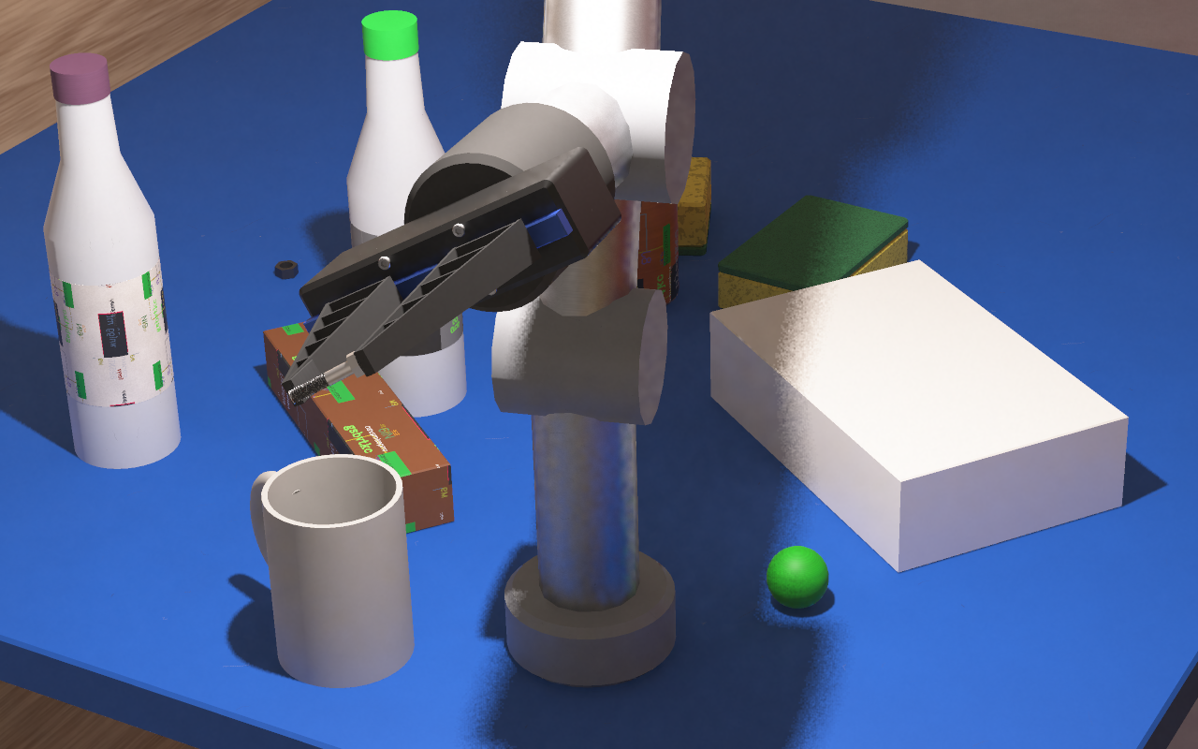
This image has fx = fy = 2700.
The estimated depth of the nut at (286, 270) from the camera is 5.6 ft.
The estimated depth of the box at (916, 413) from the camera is 4.7 ft.
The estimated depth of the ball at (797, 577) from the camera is 4.4 ft.
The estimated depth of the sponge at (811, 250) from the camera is 5.4 ft.
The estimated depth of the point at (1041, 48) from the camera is 6.6 ft.
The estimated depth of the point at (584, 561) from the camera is 4.3 ft.
